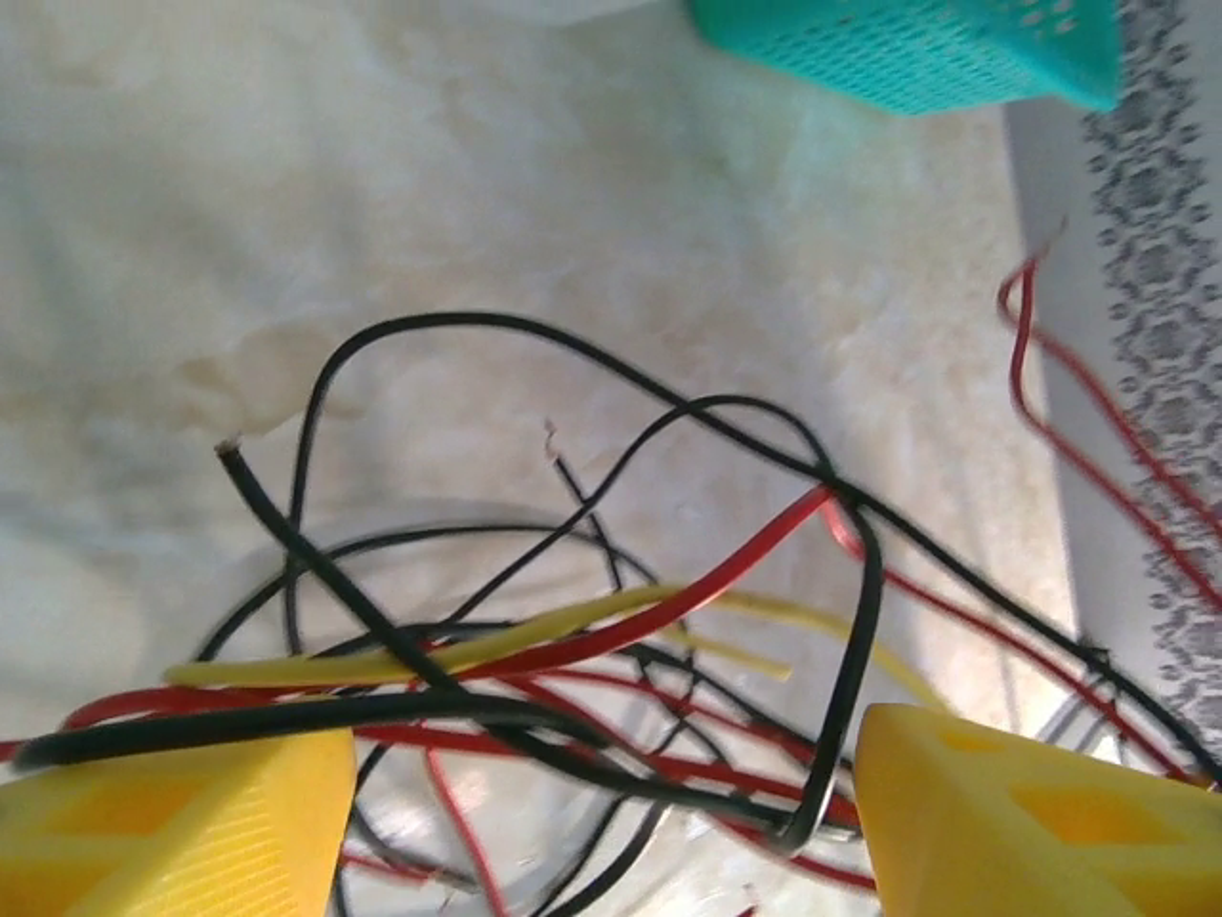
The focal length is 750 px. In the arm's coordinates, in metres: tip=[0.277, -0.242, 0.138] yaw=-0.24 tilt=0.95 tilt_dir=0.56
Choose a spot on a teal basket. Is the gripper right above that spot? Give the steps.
Teal basket: pixel (905, 56)
Going straight down, the gripper lands at: (252, 668)
Gap right in the picture ≈ 0.223 m
Gap up in the picture ≈ 0.246 m
Picture right, in the arm's axes = (cos(yaw), sin(yaw)) = (cos(-0.24), sin(-0.24)) = (0.971, -0.238)
Picture up, in the arm's axes = (-sin(yaw), cos(yaw)) = (0.238, 0.971)
Move = gap right · picture right + gap up · picture up = 0.223 · (0.971, -0.238) + 0.246 · (0.238, 0.971) = (0.275, 0.186) m
Target = tip + move = (0.277, -0.242) + (0.275, 0.186) = (0.552, -0.056) m
Length of the move = √(0.275² + 0.186²) = 0.332 m
Lined up (within 0.02 m)? 0.332 ≥ 0.02, so no
